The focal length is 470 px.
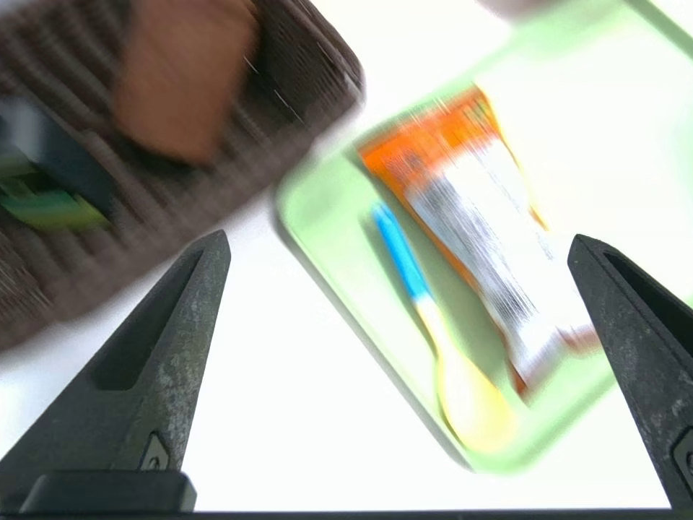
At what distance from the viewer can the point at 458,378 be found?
321 mm

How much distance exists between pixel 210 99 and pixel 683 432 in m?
0.32

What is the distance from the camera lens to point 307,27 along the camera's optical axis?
0.29m

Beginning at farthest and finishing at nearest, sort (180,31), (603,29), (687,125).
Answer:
(603,29), (687,125), (180,31)

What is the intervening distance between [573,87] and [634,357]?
1.204 ft

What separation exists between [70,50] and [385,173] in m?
0.24

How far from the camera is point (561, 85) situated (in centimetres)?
39.2

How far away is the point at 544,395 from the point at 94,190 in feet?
1.12

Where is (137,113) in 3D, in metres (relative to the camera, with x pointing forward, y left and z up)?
(0.314, 0.139, 0.098)

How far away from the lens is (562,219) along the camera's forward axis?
1.168ft

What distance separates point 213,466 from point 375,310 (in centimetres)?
15.4

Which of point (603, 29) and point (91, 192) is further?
point (603, 29)

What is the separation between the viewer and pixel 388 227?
0.34m

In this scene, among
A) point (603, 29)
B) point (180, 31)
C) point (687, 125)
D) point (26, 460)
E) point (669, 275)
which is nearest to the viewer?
point (26, 460)

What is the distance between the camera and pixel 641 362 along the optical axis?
0.09 m

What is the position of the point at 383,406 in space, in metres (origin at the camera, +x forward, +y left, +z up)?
(0.323, -0.026, -0.102)

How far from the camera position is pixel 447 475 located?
309 mm

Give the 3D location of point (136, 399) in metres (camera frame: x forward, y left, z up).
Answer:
(0.074, 0.033, -0.022)

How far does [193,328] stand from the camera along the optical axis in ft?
0.33

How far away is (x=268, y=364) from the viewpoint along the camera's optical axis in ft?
1.10

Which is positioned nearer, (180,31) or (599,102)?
(180,31)

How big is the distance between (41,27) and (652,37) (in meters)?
0.48

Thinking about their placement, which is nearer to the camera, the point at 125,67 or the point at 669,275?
the point at 125,67
